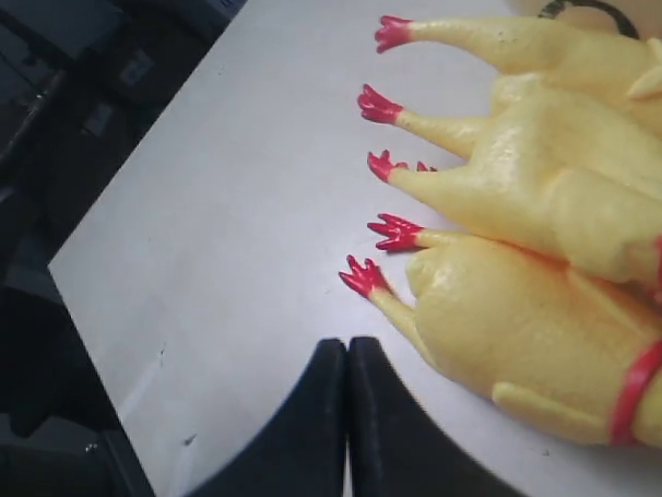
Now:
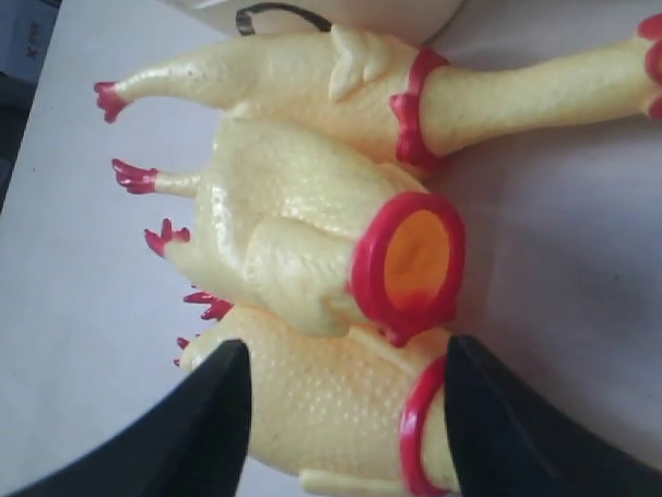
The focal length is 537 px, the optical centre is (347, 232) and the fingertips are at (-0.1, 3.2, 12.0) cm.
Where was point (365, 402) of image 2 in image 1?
[596, 347]
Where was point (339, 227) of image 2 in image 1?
[656, 193]
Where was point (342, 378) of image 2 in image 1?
[576, 322]
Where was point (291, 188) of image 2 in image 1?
[601, 151]
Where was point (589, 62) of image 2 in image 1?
out of view
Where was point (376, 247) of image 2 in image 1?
out of view
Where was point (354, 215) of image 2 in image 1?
out of view
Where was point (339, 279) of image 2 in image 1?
[654, 232]
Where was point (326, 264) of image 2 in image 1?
[645, 218]
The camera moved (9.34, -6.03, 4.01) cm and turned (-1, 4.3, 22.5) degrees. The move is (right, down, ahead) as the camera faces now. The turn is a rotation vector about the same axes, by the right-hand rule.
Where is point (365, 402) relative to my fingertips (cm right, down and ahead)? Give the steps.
In image 1: (596, 347)
Lens distortion: small
Without the rotation = (596, 347) rotated by (1, -4.3, -22.5) degrees = (571, 241)
Parallax in x = 571 - 365 = 206 px
Pixels from centre = 571 - 347 = 224 px
Depth = (focal length * move right - pixels from centre * move ahead) / parallax = (537 * 9.34 - 224 * 4.01) / 206 = (5015.58 - 898.24) / 206 = 4117.34 / 206 = 20.0 cm
Right of the camera = (x - centre x) * depth / focal length = (365 - 347) * 20.0 / 537 = 0.7 cm
Down from the camera = (y - centre y) * depth / focal length = (402 - 232) * 20.0 / 537 = 6.3 cm
From the fingertips = (right, down, depth) - fingertips = (0.7, 6.3, 20.0) - (-0.1, 3.2, 12.0) = (0.8, 3.1, 8.0) cm
Between the fingers? no
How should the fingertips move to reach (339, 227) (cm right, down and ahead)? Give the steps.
In image 1: (656, 193)
Lens distortion: small
Without the rotation = (656, 193) rotated by (1, -4.3, -22.5) degrees = (568, 82)
Parallax in x = 568 - 339 = 229 px
Pixels from centre = 568 - 347 = 221 px
Depth = (focal length * move right - pixels from centre * move ahead) / parallax = (537 * 9.34 - 221 * 4.01) / 229 = (5015.58 - 886.21) / 229 = 4129.37 / 229 = 18.0 cm
Right of the camera = (x - centre x) * depth / focal length = (339 - 347) * 18.0 / 537 = -0.3 cm
Down from the camera = (y - centre y) * depth / focal length = (227 - 232) * 18.0 / 537 = -0.2 cm
From the fingertips = (right, down, depth) - fingertips = (-0.3, -0.2, 18.0) - (-0.1, 3.2, 12.0) = (-0.2, -3.4, 6.0) cm
Between the fingers? no
